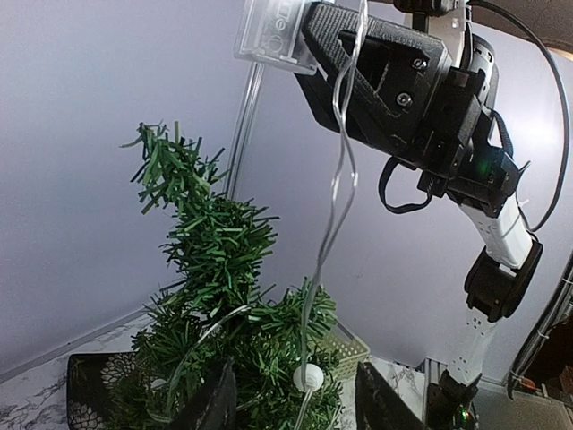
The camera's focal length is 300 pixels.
[request] Compared with the spot at (249,198), is the spot at (361,202) closer to the camera? (yes/no)
[reply] yes
[request] How much distance separates the camera from the spot at (413,224)? (Unit: mm)
[reply] about 737 millimetres
[request] Depth to the spot at (306,67), please. (Unit: mm)
[reply] about 112 millimetres
[request] Would you say the spot at (41,114) sits under 100 millimetres away from the camera? (yes/no)
[reply] no
[request] How far from the camera would you say the spot at (372,73) is? (Unit: mm)
[reply] about 141 millimetres
[request] How far does the spot at (413,224) sit from the spot at (361,202)? (Unit: mm)
[reply] about 149 millimetres
[request] How far into the scene is the spot at (355,103), counting from the camera? (Unit: mm)
[reply] about 125 millimetres
[request] how far between the spot at (41,114) and the spot at (306,67)
(Unit: mm)
[reply] about 489 millimetres
